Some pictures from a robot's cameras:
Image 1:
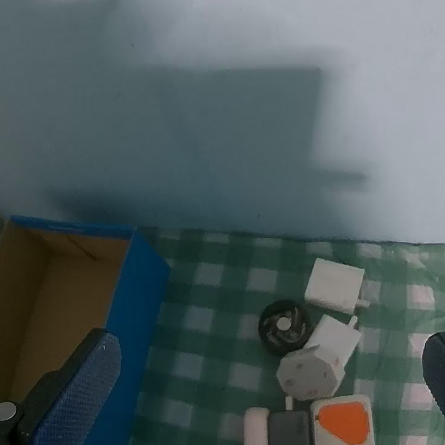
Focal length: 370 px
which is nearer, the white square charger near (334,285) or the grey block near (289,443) the grey block
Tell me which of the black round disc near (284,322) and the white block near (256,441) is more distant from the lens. the black round disc
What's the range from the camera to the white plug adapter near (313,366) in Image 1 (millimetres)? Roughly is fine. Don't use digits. three hundred forty-five millimetres
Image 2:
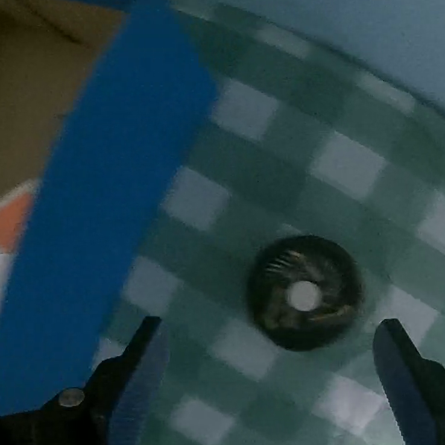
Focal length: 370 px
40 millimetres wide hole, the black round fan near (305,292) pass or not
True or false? false
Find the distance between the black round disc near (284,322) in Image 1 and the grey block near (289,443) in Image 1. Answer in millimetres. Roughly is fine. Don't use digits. one hundred twenty-nine millimetres
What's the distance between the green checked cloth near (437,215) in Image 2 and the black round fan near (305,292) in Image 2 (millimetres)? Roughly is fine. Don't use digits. ninety millimetres
